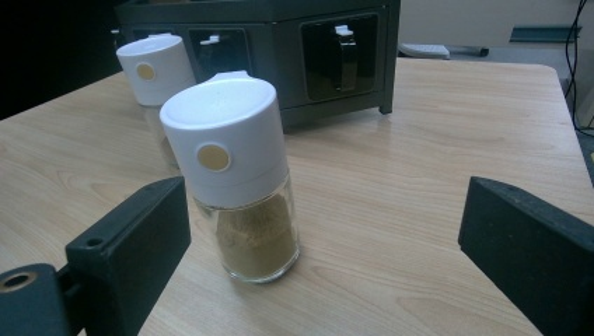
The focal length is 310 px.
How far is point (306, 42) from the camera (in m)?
0.310
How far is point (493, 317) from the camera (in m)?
0.179
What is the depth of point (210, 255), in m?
0.243
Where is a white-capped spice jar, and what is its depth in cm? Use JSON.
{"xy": [234, 174], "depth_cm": 15.0}
